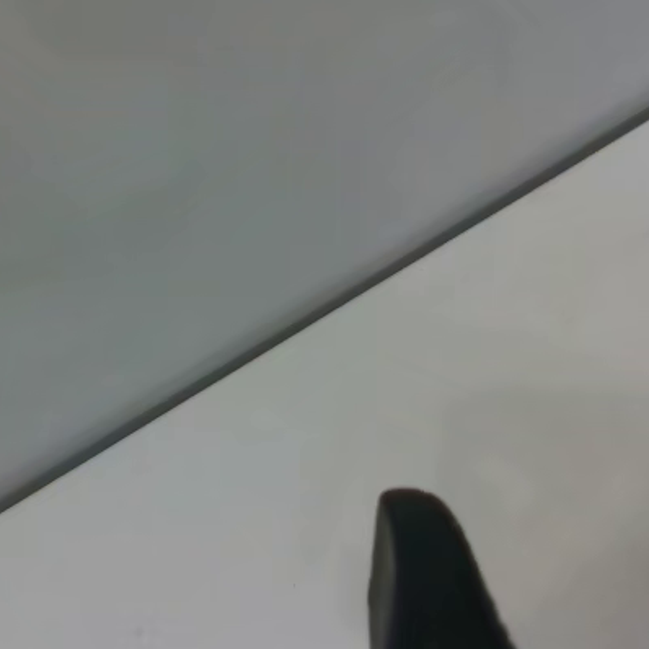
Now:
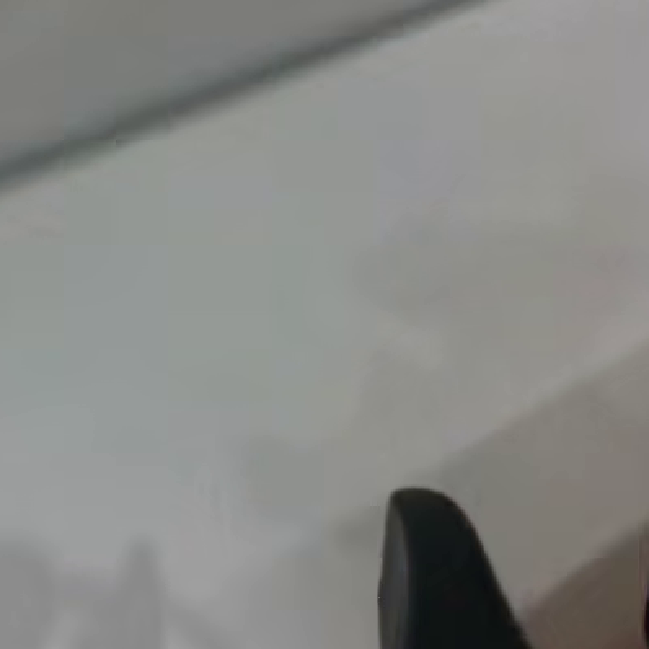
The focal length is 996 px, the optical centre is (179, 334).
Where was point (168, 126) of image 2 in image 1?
[154, 412]
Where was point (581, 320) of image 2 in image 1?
[567, 550]
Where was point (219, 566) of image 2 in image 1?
out of view
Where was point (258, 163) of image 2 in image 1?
[237, 438]
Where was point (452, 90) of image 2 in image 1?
[410, 342]
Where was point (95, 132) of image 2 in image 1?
[87, 430]
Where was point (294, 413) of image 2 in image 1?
out of view
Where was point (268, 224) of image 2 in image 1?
[252, 495]
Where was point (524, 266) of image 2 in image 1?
[503, 503]
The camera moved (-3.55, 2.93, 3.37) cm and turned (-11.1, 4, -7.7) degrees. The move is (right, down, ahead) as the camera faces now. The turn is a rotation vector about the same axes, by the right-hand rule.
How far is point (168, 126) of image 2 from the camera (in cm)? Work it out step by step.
Match in image 1: (154, 412)
Lens distortion: small
Without the rotation = (154, 412) rotated by (11.1, -4, 7.7) degrees = (87, 210)
Disparity in y = 210 - 126 = 84 px
Pixels from centre = 210 - 334 = -124 px
Depth = (focal length × move down - pixels from centre × move ahead) / disparity = (996 × 2.93 - (-124) × 3.37) / 84 = (2918.28 - (-417.88)) / 84 = 3336.16 / 84 = 39.7 cm
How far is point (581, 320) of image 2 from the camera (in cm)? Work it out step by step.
Match in image 1: (567, 550)
Lens distortion: small
Without the rotation = (567, 550) rotated by (11.1, -4, 7.7) degrees = (462, 394)
Disparity in x = 462 - 581 = -119 px
Pixels from centre = 462 - 179 = 283 px
Depth = (focal length × move right - pixels from centre × move ahead) / disparity = (996 × (-3.55) - 283 × 3.37) / (-119) = (-3535.8 - 953.71) / (-119) = -4489.51 / (-119) = 37.7 cm
